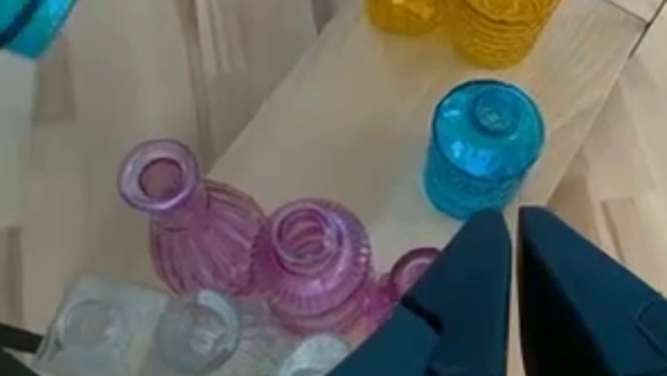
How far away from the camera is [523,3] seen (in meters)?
0.43

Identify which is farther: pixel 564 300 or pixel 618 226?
pixel 618 226

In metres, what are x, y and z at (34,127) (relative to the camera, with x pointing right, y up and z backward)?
(-0.211, 0.046, -0.559)

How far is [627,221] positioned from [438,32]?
194mm

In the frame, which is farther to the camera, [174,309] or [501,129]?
[501,129]

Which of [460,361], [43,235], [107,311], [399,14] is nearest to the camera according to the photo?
[460,361]

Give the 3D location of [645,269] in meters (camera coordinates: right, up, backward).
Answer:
(0.221, -0.058, -0.500)

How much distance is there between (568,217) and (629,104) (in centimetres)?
10.7

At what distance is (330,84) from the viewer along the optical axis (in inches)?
20.07

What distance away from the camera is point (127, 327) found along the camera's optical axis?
1.262ft

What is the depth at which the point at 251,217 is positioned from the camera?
0.42 metres

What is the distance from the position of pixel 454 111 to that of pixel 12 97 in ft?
1.12

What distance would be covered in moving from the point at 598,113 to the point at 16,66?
429 millimetres

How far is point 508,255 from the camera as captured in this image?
0.278 ft

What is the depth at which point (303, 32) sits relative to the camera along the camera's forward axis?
0.57m

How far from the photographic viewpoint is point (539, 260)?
84mm

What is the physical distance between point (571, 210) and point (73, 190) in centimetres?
35.1

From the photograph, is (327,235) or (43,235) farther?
(43,235)

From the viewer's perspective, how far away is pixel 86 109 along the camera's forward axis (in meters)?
0.56

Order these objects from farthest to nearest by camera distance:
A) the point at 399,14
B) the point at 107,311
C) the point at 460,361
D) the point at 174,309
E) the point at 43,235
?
1. the point at 43,235
2. the point at 399,14
3. the point at 107,311
4. the point at 174,309
5. the point at 460,361

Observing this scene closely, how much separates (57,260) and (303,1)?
258mm

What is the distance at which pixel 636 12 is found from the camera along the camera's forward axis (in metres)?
0.57

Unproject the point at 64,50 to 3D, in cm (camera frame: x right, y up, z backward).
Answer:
(-20.0, 10.5, -57.9)
